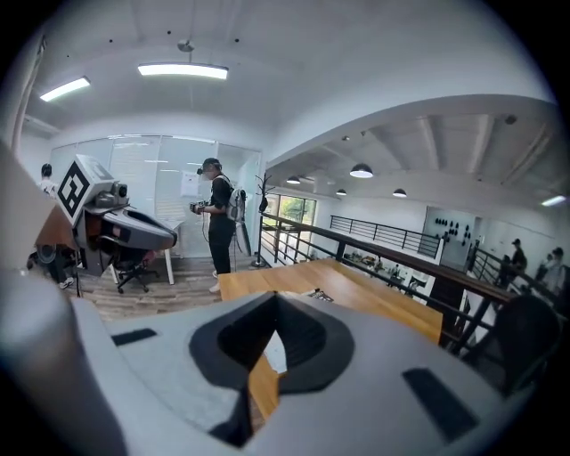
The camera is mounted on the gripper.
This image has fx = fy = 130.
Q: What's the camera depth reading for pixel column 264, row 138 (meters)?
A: 2.61 metres.
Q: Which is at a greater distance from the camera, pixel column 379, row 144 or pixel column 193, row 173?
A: Pixel column 379, row 144.
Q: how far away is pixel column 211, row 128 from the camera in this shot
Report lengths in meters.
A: 2.14 metres.
